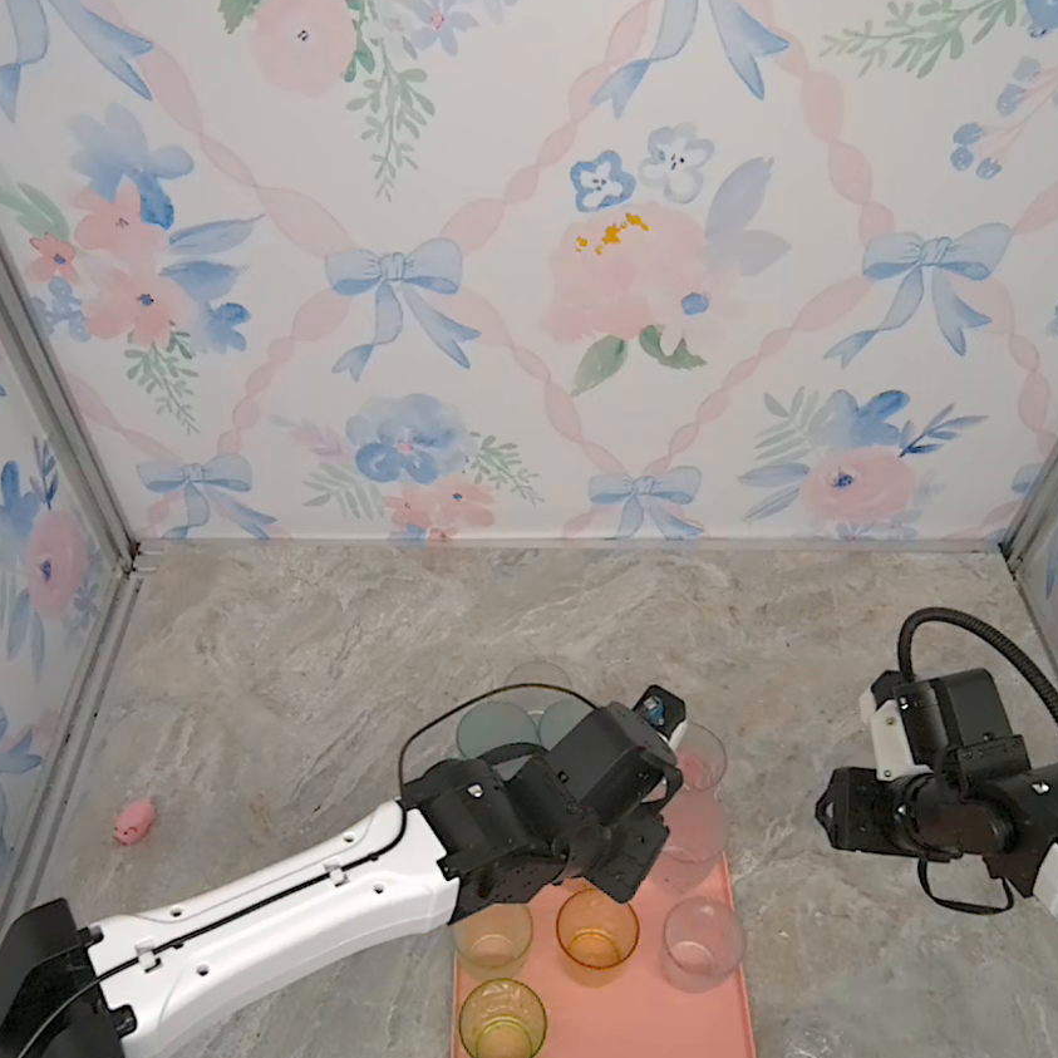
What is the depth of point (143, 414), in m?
1.13
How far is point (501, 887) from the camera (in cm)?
52.7
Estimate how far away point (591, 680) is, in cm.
111.2
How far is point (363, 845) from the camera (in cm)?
50.4
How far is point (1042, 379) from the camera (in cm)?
109.9
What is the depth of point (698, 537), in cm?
128.8
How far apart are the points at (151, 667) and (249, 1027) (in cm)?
46.0
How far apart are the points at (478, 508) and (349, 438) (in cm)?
19.3
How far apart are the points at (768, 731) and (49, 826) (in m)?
0.80
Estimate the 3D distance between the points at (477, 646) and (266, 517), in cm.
35.5
